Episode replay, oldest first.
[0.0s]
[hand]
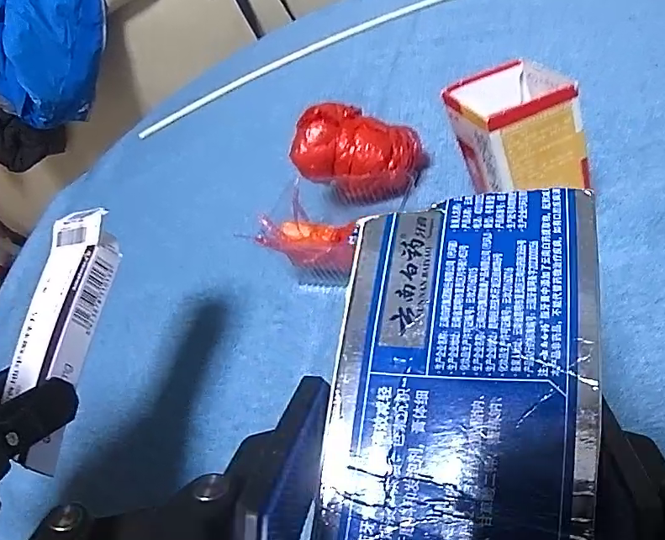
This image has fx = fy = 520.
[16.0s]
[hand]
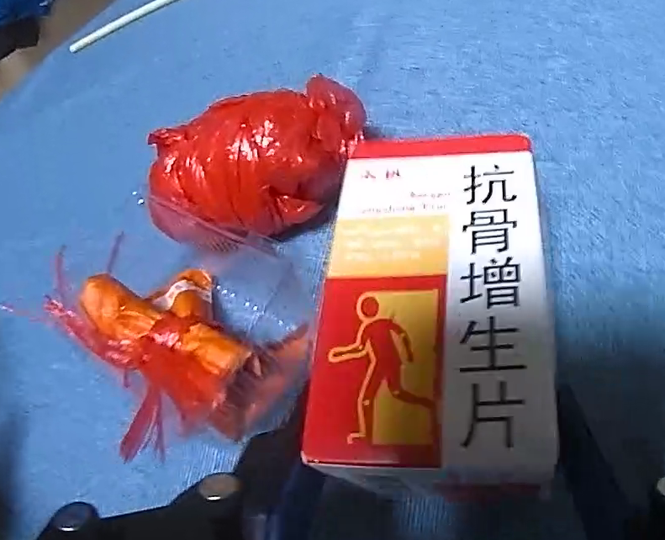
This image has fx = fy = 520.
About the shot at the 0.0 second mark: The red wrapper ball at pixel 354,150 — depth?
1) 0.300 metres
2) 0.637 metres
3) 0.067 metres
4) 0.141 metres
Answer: 1
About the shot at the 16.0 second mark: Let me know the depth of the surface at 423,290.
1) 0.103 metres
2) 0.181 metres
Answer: 1
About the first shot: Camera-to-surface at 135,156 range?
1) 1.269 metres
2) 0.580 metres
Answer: 2
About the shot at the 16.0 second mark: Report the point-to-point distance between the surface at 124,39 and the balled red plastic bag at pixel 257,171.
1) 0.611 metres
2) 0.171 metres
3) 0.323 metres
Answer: 3
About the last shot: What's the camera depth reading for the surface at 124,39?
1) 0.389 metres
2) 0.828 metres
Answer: 1
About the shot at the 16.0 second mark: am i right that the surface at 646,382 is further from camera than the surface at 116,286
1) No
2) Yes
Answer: 1
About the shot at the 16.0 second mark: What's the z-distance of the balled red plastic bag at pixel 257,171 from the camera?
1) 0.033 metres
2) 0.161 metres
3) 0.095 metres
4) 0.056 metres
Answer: 2
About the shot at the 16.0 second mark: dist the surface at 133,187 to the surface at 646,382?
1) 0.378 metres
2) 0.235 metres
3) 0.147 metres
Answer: 2
